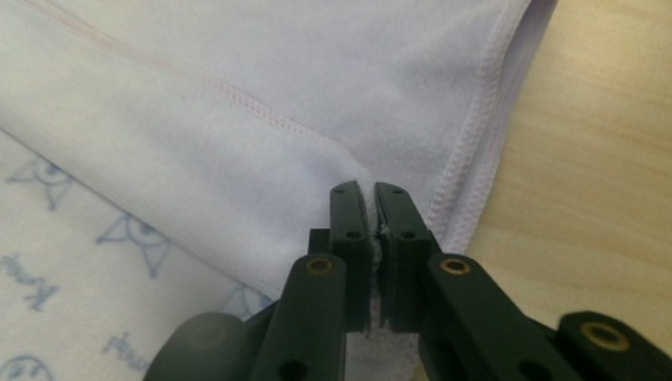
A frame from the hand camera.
1. Given pixel 129,324 and the worktop at 595,181, return the one farther from the camera. Use a full sentence.
Between the worktop at 595,181 and pixel 129,324, the one that lies farther from the camera is the worktop at 595,181.
2. From this vantage point, how far off is the towel at 240,96? Roughly is fine. Use a full sentence.
The estimated depth of the towel at 240,96 from the camera is 5 inches.
3. camera to pixel 585,299 distance pls
Roughly is fine. Use a full sentence.
Along the camera's viewing axis, pixel 585,299 is 4 inches out.
